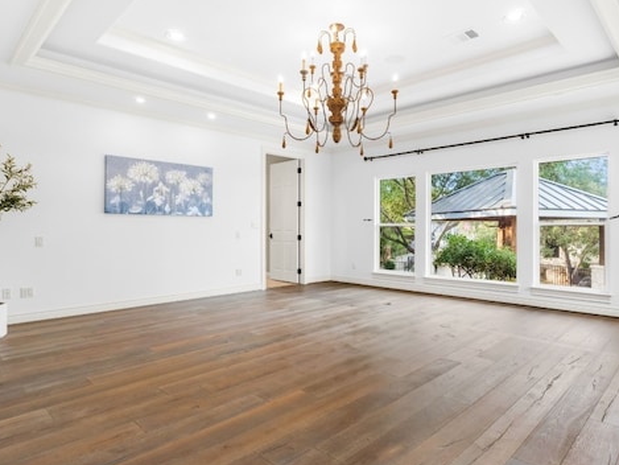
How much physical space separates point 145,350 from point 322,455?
2259 mm

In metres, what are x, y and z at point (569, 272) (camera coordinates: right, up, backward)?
(3.41, -0.53, -5.06)

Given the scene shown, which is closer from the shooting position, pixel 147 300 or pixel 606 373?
pixel 606 373

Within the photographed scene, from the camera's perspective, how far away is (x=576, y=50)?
3.74 metres

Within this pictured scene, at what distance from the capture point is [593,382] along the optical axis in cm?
267

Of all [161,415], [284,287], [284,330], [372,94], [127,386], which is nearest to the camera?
[161,415]

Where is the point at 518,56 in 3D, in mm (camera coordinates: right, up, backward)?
(2217, 1869, -4148)

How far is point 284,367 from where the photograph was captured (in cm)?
310

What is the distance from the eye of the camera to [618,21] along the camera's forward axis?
2927 millimetres

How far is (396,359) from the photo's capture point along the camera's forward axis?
126 inches

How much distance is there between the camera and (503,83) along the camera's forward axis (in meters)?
4.78

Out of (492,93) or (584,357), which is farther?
(492,93)

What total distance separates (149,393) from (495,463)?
2.10m

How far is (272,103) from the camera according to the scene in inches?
219

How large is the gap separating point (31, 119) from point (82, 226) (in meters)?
1.30

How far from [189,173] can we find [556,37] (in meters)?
4.78

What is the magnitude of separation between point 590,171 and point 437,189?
218 centimetres

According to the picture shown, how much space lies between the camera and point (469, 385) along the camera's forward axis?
8.77 feet

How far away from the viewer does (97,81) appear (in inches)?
176

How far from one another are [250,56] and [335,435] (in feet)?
12.7

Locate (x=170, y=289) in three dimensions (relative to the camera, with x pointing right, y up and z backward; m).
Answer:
(-1.96, -0.82, -5.89)

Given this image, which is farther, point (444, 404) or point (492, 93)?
point (492, 93)

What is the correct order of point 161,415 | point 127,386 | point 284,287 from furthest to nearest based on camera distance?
point 284,287 > point 127,386 > point 161,415
